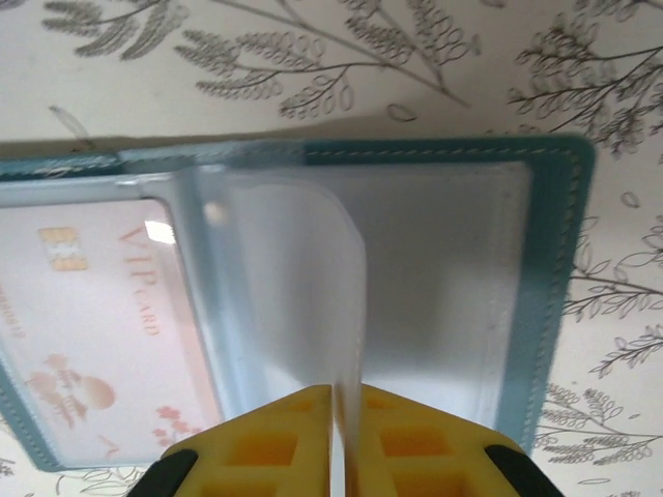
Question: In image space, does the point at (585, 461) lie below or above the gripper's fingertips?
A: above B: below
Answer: B

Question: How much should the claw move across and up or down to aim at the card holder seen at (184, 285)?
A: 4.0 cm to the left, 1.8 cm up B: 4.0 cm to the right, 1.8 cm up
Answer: A

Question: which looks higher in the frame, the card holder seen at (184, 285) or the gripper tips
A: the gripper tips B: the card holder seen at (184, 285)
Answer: B

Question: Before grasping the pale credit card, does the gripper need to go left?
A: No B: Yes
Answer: B

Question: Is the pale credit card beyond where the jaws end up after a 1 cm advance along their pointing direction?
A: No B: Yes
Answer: B

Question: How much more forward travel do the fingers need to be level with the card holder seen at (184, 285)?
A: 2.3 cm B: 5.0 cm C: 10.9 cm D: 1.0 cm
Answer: A

